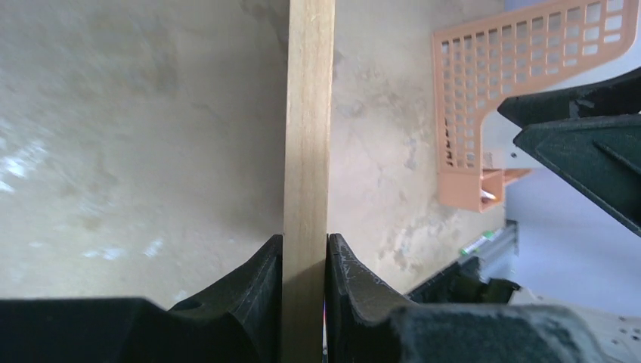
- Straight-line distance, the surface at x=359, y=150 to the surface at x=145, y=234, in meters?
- 0.312 m.
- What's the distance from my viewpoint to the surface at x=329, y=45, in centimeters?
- 10.3 cm.
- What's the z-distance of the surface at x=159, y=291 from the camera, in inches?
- 14.0 in.
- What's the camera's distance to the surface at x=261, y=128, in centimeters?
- 40.2 cm.
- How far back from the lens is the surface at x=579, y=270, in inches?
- 29.8 in.
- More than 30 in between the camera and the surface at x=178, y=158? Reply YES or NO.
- NO.
